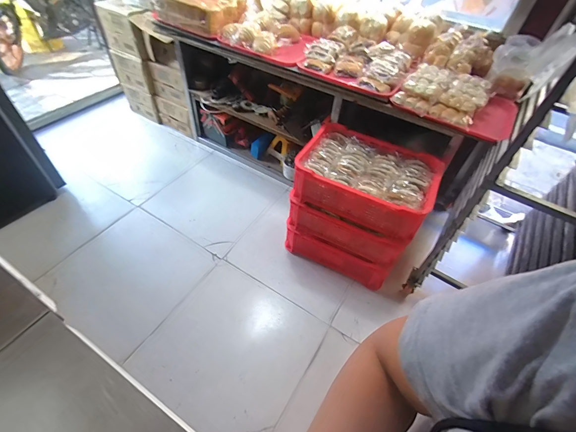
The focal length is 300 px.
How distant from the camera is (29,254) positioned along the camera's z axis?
1257mm

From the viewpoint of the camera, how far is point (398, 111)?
1.06 metres

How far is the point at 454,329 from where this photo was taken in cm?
21.2

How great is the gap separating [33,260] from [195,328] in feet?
2.43

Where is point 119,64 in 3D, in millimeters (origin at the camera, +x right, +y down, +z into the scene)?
(-1014, -913, 1798)

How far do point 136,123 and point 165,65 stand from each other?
553 mm

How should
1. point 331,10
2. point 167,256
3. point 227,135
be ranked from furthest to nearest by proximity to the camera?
point 227,135, point 167,256, point 331,10

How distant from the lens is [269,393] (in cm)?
109.2

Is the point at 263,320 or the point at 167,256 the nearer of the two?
the point at 263,320

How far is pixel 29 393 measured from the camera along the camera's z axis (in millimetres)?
439

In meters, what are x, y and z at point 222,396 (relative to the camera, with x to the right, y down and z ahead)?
(-0.232, 0.636, 1.053)

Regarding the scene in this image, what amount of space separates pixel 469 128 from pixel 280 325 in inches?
39.41

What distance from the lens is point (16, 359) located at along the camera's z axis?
1.527 ft

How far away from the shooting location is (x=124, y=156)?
5.873 ft

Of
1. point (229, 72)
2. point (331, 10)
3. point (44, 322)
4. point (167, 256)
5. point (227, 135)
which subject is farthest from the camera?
point (227, 135)

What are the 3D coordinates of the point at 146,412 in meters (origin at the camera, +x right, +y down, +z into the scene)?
(-0.207, 0.288, 0.436)

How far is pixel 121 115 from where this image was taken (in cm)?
204.3

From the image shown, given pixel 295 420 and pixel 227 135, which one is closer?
pixel 295 420

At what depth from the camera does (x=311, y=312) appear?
1270 millimetres

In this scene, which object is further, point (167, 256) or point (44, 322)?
point (167, 256)

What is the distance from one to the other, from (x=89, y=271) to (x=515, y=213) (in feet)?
6.91

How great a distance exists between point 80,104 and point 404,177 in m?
2.11

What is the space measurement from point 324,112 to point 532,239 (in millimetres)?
1088
